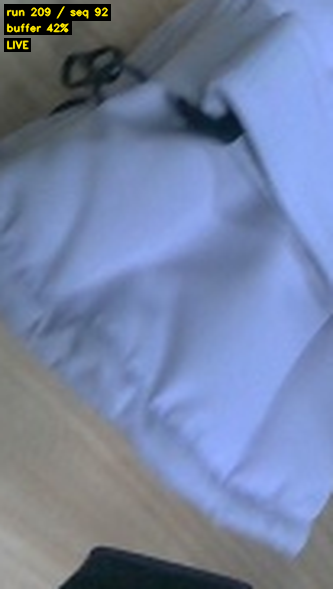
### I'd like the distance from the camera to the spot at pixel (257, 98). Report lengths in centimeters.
13.3 cm

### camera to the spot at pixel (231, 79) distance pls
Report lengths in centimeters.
13.1 cm

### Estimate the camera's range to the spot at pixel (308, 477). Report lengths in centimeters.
16.1 cm

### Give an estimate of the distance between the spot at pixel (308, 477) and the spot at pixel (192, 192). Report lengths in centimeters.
6.7 cm

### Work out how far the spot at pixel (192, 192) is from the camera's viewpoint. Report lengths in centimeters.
14.1 cm

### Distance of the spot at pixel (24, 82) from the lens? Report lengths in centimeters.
18.3 cm

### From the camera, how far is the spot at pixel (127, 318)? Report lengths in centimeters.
13.8 cm

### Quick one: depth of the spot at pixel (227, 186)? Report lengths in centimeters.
14.4 cm

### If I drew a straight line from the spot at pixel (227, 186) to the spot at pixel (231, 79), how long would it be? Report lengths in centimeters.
2.3 cm

